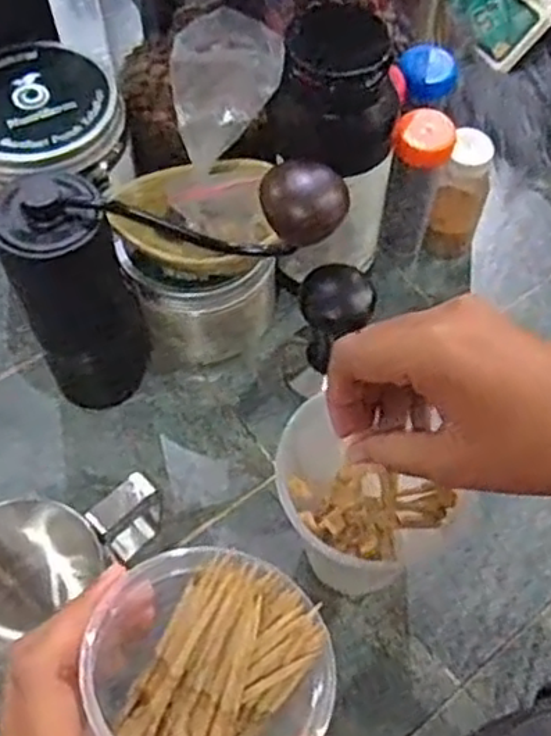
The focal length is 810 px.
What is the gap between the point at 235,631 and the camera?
0.319 metres

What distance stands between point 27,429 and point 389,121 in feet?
0.879

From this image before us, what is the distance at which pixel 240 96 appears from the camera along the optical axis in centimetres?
37.8

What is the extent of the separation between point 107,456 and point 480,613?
8.88 inches

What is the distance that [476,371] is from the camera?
0.287 meters

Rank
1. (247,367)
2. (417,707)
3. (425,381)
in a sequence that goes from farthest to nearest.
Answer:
1. (247,367)
2. (417,707)
3. (425,381)

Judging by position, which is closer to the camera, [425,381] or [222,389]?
[425,381]

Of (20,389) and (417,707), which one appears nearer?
(417,707)

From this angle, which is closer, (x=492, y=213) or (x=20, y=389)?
(x=20, y=389)

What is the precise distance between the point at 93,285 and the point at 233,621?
7.15 inches

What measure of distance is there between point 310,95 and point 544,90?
0.929 ft

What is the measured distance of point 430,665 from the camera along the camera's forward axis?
16.62 inches

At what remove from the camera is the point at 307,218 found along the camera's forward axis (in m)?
0.349

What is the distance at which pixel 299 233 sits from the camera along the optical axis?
0.351m

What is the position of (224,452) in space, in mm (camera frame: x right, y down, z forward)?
(-29, 48, 478)

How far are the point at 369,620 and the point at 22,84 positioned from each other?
1.112 feet

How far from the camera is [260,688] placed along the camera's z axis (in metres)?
0.322

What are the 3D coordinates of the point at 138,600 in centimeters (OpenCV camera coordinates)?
(-5.3, 9.1, 32.9)

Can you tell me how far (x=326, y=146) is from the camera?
40.7 cm

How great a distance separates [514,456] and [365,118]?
201 millimetres

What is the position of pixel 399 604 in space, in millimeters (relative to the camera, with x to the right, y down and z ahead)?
(67, 126, 434)

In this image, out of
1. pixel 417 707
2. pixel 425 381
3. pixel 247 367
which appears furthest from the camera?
pixel 247 367

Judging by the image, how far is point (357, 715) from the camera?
41.0cm
